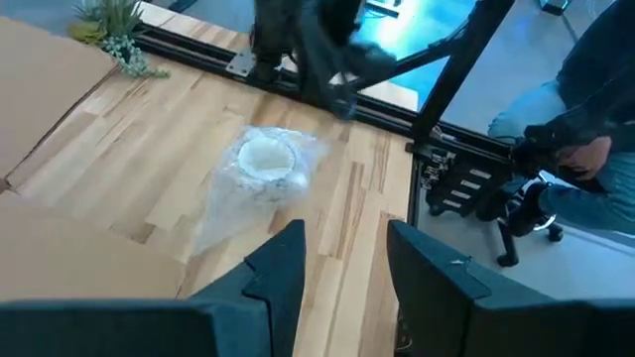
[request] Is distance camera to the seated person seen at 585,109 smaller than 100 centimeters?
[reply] yes
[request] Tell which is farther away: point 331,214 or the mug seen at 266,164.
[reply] point 331,214
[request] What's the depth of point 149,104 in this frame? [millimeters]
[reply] approximately 629 millimeters
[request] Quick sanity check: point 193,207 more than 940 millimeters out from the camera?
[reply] no
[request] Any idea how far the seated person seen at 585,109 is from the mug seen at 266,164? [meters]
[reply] approximately 0.619 meters
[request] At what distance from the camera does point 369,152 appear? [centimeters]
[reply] approximately 67.1 centimeters
